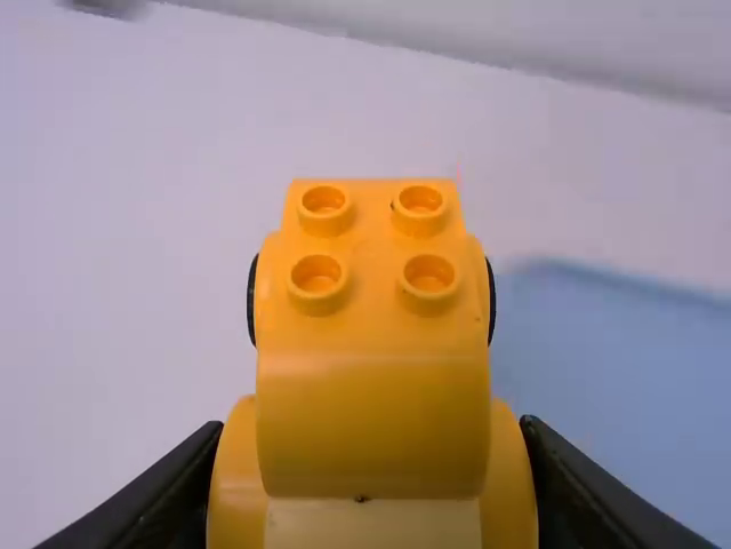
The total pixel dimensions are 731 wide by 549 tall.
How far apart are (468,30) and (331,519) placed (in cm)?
37.9

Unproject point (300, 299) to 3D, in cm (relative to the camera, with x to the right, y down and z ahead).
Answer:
(-1.0, 0.3, 6.6)

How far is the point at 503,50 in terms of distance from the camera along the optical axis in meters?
0.358

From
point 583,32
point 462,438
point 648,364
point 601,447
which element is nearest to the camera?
point 462,438

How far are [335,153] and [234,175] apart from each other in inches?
2.71

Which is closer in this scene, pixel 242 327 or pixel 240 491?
pixel 240 491

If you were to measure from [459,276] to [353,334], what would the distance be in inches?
0.72

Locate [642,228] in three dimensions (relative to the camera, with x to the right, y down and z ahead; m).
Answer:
(0.178, -0.033, 0.287)

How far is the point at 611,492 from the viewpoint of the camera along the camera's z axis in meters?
0.062

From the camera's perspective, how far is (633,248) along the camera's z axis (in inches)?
10.98

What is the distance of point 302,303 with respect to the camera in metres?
0.067

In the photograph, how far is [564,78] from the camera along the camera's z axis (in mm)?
363

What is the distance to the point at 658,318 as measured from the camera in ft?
0.840

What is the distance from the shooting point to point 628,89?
0.357 metres

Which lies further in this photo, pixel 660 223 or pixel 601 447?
pixel 660 223

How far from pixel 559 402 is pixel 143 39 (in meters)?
0.402

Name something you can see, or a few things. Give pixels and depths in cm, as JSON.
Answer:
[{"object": "built yellow taxi", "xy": [371, 400], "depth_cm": 6.3}]

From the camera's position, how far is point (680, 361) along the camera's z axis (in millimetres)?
244
